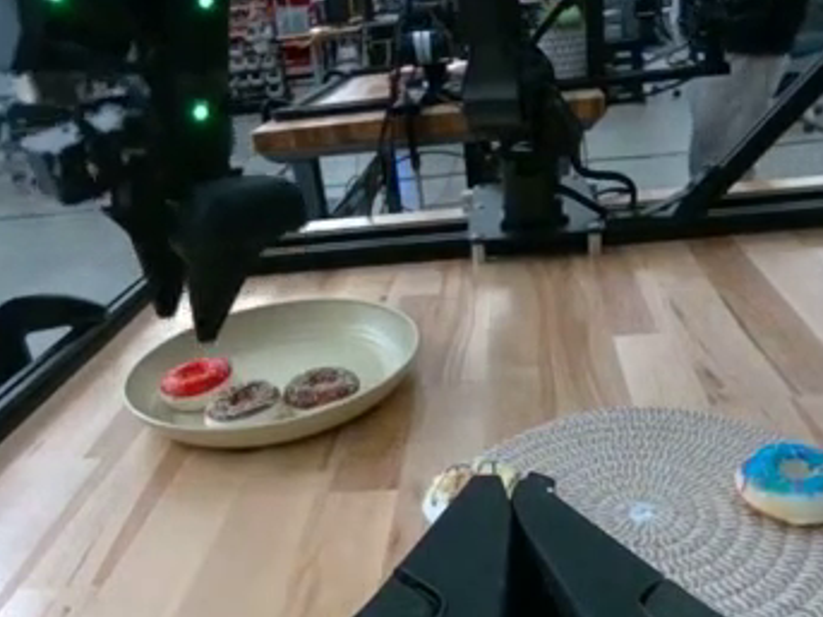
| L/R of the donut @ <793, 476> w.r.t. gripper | right |
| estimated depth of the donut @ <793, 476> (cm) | 35.2 |
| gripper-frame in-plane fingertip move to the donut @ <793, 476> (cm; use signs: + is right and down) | 14.8, 10.5 |
